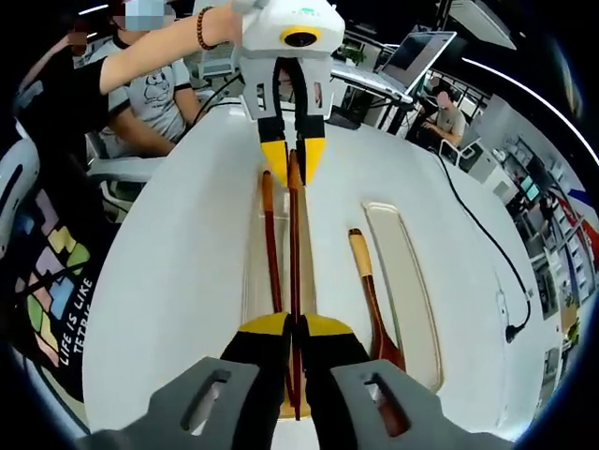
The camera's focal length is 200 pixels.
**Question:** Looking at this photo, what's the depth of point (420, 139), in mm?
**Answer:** 1639 mm.

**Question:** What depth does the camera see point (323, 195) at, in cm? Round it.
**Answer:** About 24 cm from the camera.

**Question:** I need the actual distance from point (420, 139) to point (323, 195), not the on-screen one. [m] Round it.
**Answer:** My estimate is 2.08 m.

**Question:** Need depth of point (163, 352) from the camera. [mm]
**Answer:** Approximately 100 mm.

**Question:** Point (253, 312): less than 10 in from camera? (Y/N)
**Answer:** Y

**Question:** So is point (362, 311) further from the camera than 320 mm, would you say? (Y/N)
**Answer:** N

